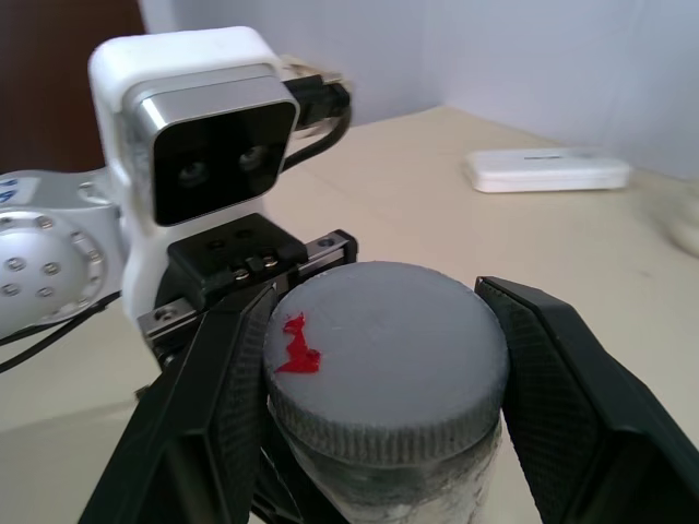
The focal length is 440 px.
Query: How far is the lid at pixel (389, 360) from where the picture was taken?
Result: About 0.080 m.
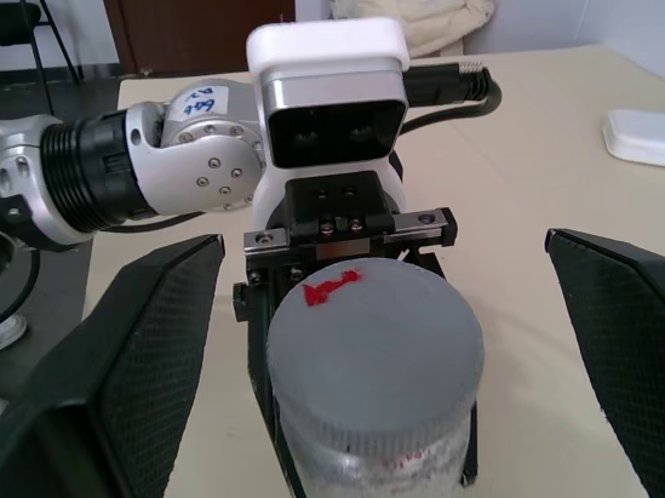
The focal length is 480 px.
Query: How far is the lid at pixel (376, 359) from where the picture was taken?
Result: About 0.098 m.
